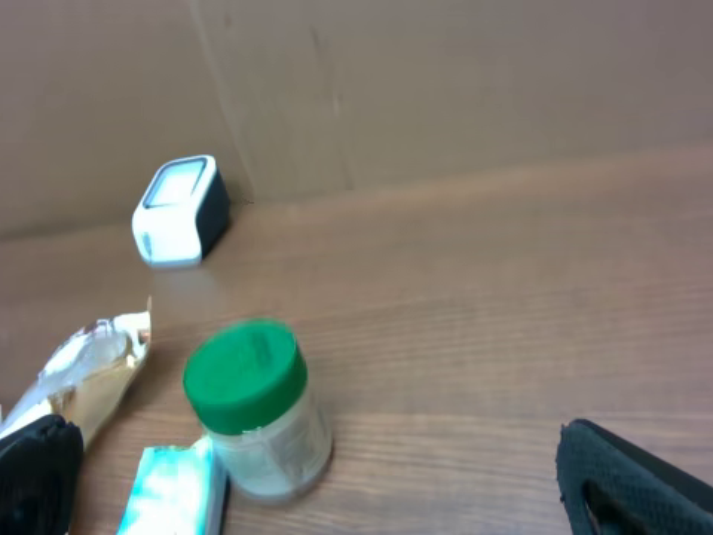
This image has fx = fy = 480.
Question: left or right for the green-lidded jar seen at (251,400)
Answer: left

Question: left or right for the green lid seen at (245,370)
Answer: left

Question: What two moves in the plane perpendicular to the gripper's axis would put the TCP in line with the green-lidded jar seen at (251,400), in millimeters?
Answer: left: 39 millimeters, down: 88 millimeters

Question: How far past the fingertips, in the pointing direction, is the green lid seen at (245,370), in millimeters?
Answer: 135 millimeters

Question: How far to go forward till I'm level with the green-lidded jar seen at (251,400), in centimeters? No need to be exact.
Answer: 12 centimeters

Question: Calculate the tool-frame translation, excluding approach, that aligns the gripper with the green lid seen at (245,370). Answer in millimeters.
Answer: left: 44 millimeters, down: 84 millimeters

